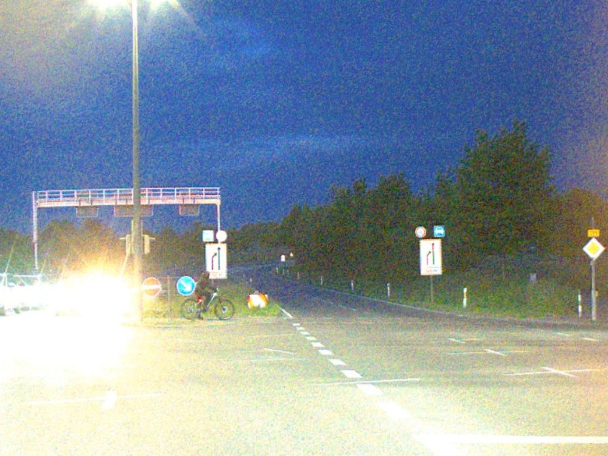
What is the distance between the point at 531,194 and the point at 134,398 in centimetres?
5633

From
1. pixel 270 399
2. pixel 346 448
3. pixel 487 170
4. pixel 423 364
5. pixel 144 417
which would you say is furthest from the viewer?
pixel 487 170

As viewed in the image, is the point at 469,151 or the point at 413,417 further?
the point at 469,151

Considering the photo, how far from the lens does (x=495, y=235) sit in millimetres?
70080

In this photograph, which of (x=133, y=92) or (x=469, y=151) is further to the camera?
(x=469, y=151)

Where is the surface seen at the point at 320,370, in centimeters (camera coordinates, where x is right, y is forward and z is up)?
(29, 2135, -239)

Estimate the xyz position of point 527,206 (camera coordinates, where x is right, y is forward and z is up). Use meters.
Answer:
(12.54, 68.88, 1.10)

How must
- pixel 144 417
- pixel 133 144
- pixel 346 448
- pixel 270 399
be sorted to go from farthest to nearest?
1. pixel 133 144
2. pixel 270 399
3. pixel 144 417
4. pixel 346 448

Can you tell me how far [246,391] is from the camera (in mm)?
17008

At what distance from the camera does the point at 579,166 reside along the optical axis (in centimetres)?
4504

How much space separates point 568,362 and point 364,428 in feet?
38.4

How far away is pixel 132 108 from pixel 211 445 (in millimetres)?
31786

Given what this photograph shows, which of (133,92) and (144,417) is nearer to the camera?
(144,417)

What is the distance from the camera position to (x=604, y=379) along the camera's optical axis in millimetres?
19712

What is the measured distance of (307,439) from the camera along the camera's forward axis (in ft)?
38.5

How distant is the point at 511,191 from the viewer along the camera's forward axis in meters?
68.2

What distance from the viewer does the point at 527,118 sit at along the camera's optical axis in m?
70.4

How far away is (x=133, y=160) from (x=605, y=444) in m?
32.1

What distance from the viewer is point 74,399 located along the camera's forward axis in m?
15.6

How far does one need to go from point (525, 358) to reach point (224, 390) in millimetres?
9402

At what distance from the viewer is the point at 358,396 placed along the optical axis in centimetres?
1645

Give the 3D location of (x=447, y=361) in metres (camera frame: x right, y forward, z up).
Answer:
(2.81, 23.86, -2.49)

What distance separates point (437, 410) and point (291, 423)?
235 cm
